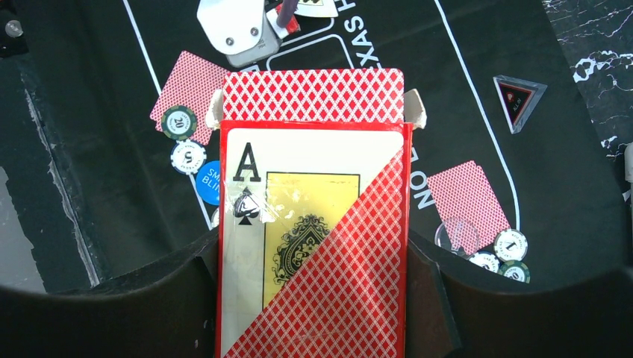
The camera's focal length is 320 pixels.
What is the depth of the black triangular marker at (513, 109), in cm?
37.0
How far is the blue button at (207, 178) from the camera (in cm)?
35.2
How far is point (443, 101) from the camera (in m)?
0.38
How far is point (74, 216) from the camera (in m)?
0.36
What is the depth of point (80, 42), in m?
0.37
